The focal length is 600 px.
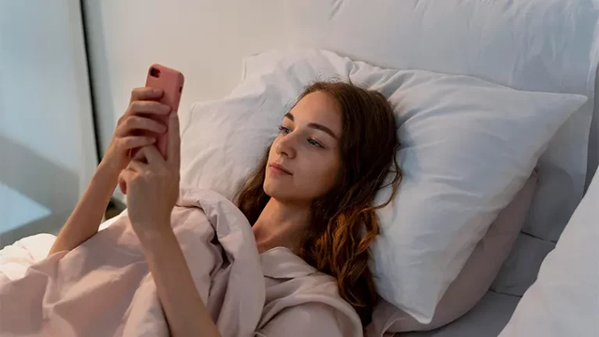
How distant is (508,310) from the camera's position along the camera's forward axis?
3.39 ft

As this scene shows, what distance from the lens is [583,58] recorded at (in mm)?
965

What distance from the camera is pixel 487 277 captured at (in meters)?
1.03

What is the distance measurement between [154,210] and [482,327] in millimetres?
570

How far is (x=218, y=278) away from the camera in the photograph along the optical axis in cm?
95

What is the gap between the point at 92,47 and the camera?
1992 mm

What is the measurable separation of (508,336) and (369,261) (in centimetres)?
36

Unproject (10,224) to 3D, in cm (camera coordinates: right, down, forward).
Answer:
(-91, 18, 190)

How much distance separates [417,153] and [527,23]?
0.28 m

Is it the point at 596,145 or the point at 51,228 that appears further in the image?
the point at 51,228

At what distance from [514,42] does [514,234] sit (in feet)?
1.07

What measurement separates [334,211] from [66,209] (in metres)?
1.29

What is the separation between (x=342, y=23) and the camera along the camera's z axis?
1256 millimetres

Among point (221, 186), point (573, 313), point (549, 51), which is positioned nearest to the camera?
point (573, 313)

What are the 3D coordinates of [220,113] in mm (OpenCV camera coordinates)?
(-171, -119, 1310)

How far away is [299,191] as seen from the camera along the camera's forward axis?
105 cm

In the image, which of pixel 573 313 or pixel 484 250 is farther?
pixel 484 250

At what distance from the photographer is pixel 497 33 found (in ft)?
3.37

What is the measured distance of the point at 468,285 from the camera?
101 centimetres

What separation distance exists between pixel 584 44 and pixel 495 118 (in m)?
0.18

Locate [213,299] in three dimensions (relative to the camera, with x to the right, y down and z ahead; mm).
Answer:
(-133, 202, 931)

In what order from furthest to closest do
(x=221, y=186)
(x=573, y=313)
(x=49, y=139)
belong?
(x=49, y=139) > (x=221, y=186) > (x=573, y=313)

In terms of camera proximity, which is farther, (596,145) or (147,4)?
(147,4)
